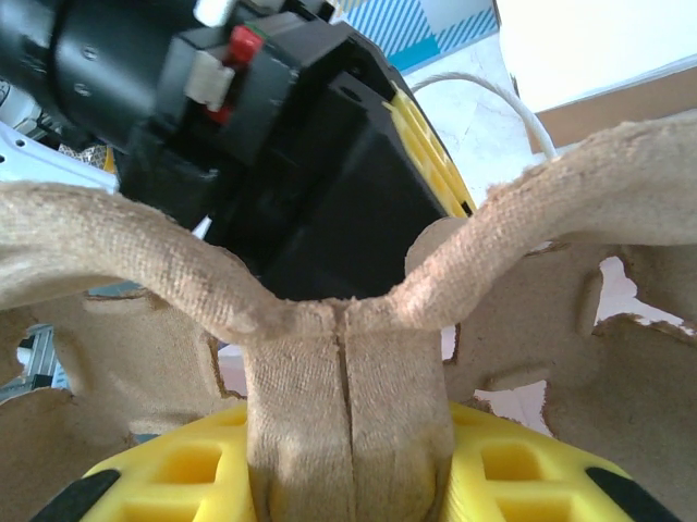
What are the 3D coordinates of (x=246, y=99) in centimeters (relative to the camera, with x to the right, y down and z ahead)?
(-1.9, -3.2, 8.3)

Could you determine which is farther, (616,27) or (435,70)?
(435,70)

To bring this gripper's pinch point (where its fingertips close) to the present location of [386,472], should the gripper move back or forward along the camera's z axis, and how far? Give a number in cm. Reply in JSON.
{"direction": "back", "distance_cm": 3.2}

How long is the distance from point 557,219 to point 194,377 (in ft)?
0.243

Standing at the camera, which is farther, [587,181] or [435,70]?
[435,70]

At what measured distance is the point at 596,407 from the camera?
9.9cm

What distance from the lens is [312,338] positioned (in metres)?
0.056

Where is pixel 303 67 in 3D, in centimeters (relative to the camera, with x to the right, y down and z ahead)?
(-0.8, -3.7, 8.1)

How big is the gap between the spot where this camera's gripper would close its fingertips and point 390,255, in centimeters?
4.3

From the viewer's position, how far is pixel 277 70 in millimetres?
79

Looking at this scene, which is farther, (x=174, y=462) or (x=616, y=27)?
(x=616, y=27)

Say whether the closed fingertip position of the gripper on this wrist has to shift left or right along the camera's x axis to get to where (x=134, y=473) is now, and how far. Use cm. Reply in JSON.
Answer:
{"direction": "left", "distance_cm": 3.2}

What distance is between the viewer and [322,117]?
9.6 centimetres

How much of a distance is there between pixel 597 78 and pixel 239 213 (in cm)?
36.4

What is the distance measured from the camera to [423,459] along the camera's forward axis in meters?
0.062

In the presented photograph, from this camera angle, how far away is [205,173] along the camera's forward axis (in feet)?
0.285

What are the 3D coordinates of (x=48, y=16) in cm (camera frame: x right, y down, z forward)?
(-6.8, -5.6, 9.7)

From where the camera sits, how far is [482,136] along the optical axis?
45.7 centimetres

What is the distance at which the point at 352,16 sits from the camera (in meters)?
0.530

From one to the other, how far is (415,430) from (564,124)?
40.2 cm

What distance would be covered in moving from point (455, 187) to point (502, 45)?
0.366 meters

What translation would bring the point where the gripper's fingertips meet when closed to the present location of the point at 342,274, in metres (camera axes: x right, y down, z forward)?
(-0.002, -0.032, 0.025)

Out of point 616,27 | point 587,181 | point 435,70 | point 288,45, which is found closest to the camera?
point 587,181

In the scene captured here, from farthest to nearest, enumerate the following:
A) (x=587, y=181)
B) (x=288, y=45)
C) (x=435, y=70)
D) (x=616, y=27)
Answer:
(x=435, y=70), (x=616, y=27), (x=288, y=45), (x=587, y=181)

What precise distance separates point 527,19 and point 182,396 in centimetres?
46.7

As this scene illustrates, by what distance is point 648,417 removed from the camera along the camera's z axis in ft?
0.301

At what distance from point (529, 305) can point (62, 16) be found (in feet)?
0.403
